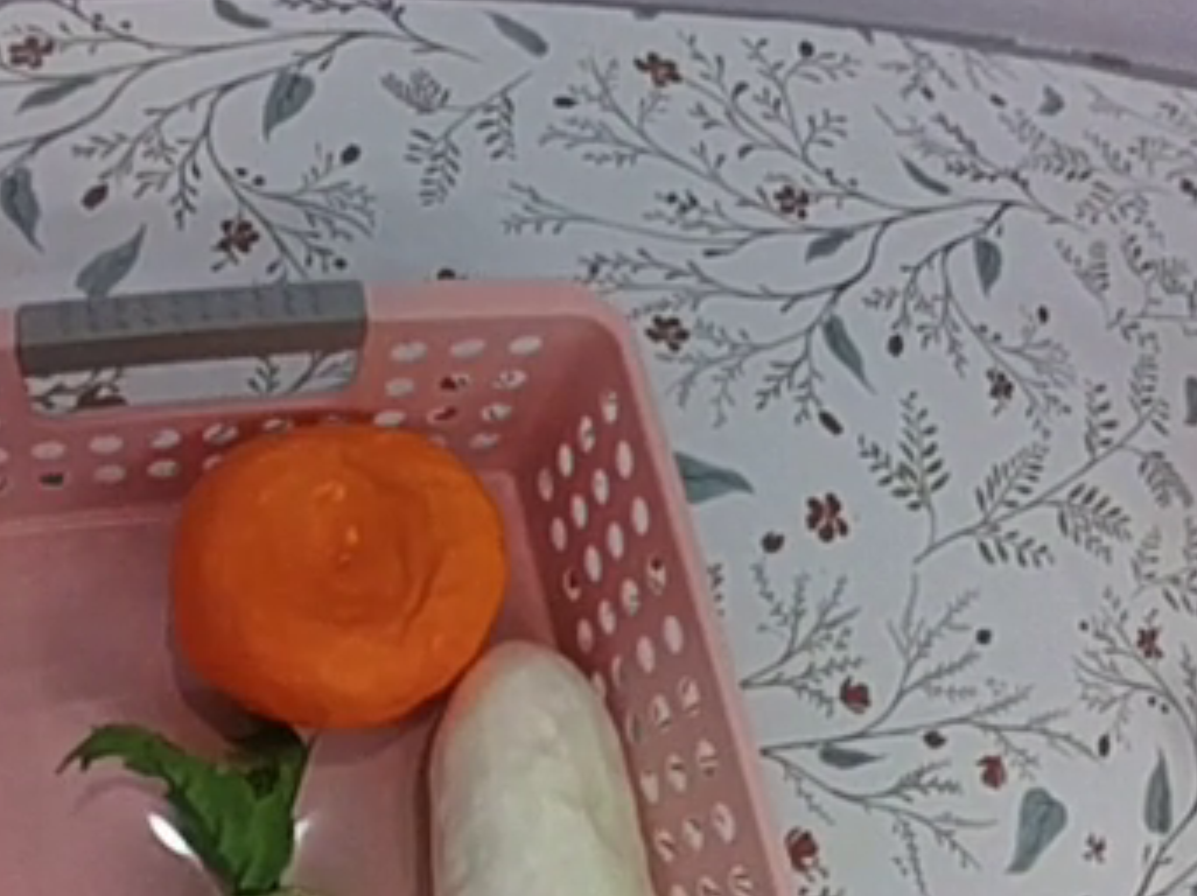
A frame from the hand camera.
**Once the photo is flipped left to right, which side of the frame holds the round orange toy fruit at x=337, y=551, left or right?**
right

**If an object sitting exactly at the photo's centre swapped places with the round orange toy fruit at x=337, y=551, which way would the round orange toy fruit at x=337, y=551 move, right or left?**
right

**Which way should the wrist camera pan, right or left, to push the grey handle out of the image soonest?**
right

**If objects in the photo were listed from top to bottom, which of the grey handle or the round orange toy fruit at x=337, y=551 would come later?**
the round orange toy fruit

